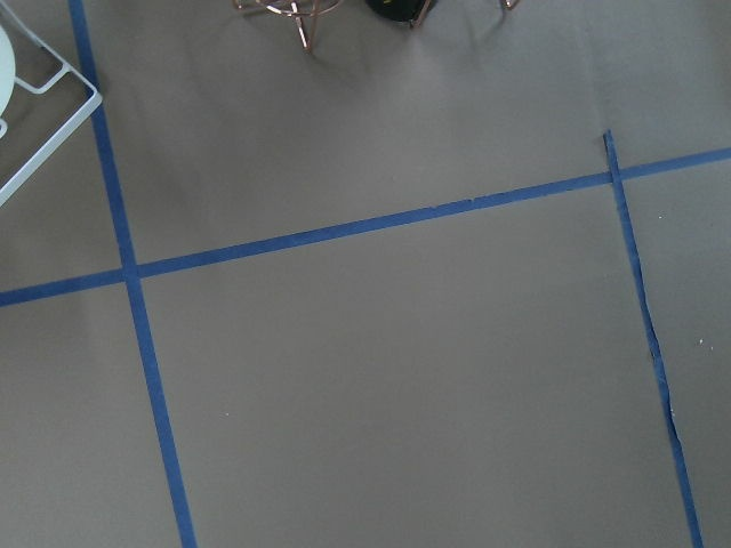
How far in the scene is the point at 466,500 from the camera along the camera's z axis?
0.424 m

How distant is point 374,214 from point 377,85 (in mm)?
105

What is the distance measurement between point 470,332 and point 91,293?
289 millimetres

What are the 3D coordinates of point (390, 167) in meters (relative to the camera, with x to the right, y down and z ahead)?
(0.020, -0.088, 0.426)

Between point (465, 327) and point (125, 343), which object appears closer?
point (125, 343)

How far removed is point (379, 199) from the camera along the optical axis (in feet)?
1.388

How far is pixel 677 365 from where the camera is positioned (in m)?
0.463

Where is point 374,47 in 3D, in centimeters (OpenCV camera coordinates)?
(0.7, -18.5, 42.8)

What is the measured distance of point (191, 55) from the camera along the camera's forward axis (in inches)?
15.83

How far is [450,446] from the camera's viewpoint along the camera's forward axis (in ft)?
1.392

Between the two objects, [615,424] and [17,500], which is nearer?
[17,500]

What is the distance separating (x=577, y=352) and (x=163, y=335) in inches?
13.09

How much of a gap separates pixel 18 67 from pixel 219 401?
0.924 feet

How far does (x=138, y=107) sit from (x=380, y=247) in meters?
0.209

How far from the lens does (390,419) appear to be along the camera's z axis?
0.417 meters

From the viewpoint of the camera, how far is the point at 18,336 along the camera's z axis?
0.373 metres

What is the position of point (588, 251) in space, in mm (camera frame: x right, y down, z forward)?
(191, -21, 453)

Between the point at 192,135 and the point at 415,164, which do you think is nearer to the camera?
the point at 192,135

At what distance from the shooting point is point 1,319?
0.371m

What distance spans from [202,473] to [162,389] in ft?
0.224

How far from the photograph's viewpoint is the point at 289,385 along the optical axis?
0.404 metres
